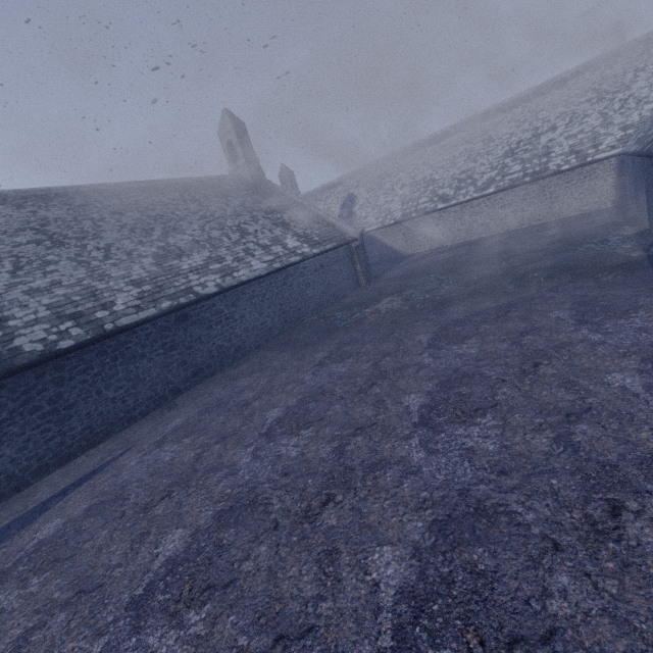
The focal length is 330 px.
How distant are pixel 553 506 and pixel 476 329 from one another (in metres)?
5.74

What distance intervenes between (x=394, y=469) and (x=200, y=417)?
6.06 metres

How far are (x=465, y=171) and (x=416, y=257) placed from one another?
7.69 m

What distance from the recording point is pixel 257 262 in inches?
583

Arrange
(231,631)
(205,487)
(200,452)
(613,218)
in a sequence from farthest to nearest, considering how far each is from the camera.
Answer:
1. (613,218)
2. (200,452)
3. (205,487)
4. (231,631)

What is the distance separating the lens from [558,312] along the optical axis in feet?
26.9

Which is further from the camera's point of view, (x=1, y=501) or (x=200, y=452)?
(x=1, y=501)

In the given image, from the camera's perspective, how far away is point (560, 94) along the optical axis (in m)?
22.7

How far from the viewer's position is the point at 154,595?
414cm

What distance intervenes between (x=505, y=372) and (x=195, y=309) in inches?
399

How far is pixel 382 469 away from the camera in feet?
16.3

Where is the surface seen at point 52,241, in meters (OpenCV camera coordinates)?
(-9.92, -3.08, 11.82)

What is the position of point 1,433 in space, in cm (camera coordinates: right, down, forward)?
(-789, 259, 793)

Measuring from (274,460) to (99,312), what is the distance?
7.82 m

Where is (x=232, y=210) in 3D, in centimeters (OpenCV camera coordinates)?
(-512, -628, 1770)

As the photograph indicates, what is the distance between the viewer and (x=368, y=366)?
342 inches

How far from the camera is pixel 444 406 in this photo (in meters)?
6.00

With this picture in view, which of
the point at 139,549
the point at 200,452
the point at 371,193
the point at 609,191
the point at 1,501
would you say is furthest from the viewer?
the point at 371,193

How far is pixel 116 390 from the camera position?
9.86 m

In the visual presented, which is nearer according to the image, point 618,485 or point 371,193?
point 618,485

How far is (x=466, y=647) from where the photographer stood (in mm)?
2740

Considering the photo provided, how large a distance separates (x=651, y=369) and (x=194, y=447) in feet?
28.8

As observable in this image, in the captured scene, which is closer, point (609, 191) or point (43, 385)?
point (43, 385)
